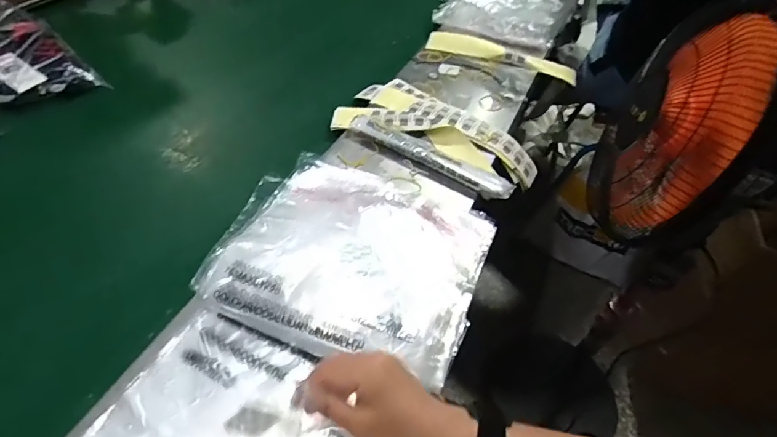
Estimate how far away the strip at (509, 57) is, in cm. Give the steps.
Edge pixels: (428, 37), (575, 73)
Actual span: about 30.4 cm
Apparent span = sqrt((575 - 428)^2 + (73 - 37)^2) = 151 px
Focal length: about 470 px
Distance from the camera = focal length * actual span / apparent span = 470 * 30.4 / 151 = 94.6 cm
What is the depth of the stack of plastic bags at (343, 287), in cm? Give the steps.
Edge pixels: (215, 243), (464, 335)
Actual span: about 31.6 cm
Apparent span = sqrt((464 - 215)^2 + (335 - 243)^2) = 265 px
Distance from the camera = focal length * actual span / apparent span = 470 * 31.6 / 265 = 56.0 cm
